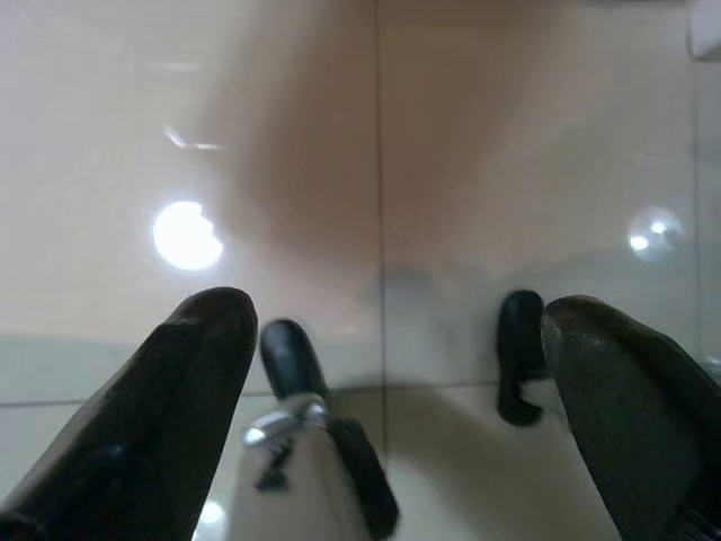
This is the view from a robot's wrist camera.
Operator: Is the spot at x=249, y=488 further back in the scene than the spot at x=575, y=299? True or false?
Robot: true
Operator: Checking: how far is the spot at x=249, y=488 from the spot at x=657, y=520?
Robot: 222 mm
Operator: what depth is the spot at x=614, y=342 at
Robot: 77 mm
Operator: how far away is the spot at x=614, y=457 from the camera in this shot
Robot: 76 mm
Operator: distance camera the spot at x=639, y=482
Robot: 70 mm
